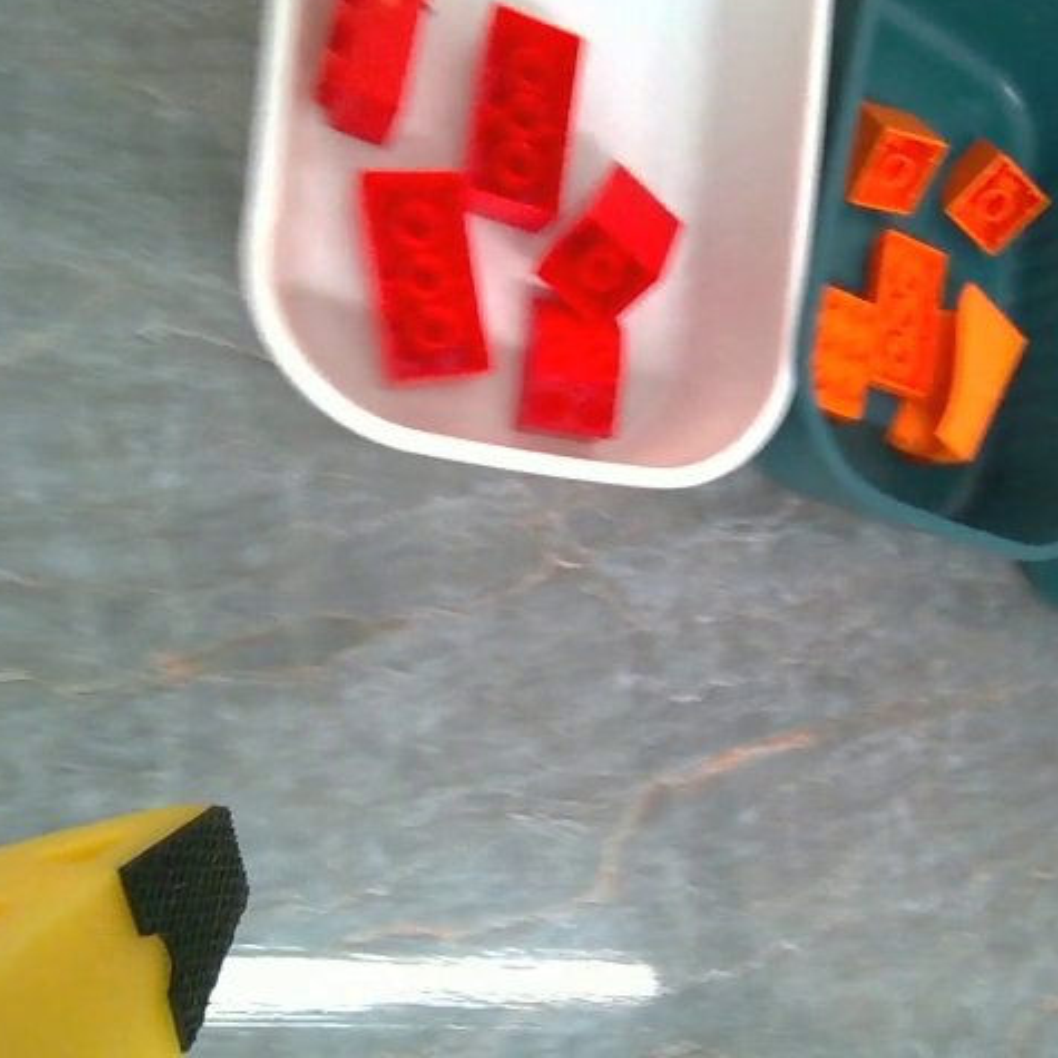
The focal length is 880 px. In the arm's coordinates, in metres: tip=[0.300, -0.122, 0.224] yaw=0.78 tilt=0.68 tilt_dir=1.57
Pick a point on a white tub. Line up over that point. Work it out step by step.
White tub: at (722, 190)
Going straight down, the gripper lands at: (345, 647)
Error right in the picture ≈ 0.131 m
Error up in the picture ≈ 0.161 m
Picture right, in the arm's axes = (cos(yaw), sin(yaw)) = (cos(0.78), sin(0.78)) = (0.711, 0.703)
Picture up, in the arm's axes = (-sin(yaw), cos(yaw)) = (-0.703, 0.711)
Move = error right · picture right + error up · picture up = 0.131 · (0.711, 0.703) + 0.161 · (-0.703, 0.711) = (-0.020, 0.207) m
New position = tip + move = (0.300, -0.122) + (-0.020, 0.207) = (0.280, 0.085) m
Distance to move = √((-0.020)² + 0.207²) = 0.208 m
Lined up already (within 0.02 m)? 0.208 ≥ 0.02, so no
